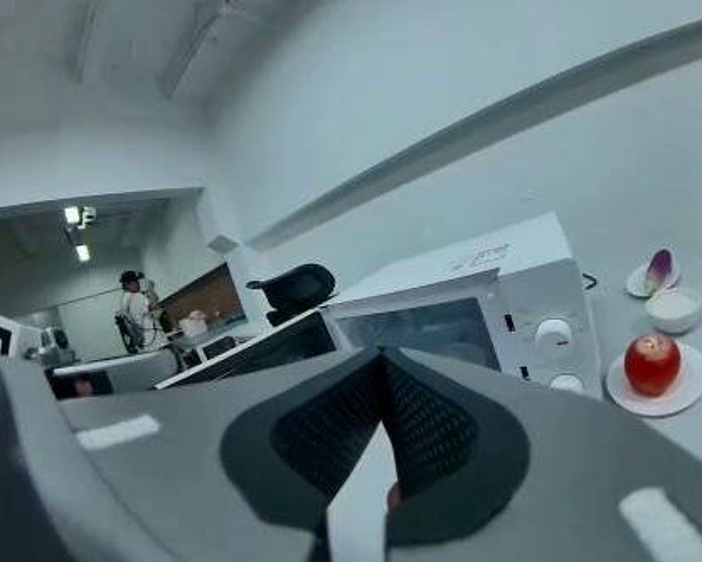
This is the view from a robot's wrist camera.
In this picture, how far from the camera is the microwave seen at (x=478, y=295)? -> 0.29 metres
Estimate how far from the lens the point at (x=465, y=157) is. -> 1.15 metres
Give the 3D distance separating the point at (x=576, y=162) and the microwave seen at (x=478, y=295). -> 1.19 metres
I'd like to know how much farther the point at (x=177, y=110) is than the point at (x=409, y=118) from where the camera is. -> 0.88 metres
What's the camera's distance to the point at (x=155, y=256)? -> 4.72 metres
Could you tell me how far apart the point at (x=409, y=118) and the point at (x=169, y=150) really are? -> 2.24 metres
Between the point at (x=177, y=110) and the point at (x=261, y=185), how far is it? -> 1.36 metres
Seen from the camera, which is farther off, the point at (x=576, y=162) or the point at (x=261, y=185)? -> the point at (x=261, y=185)
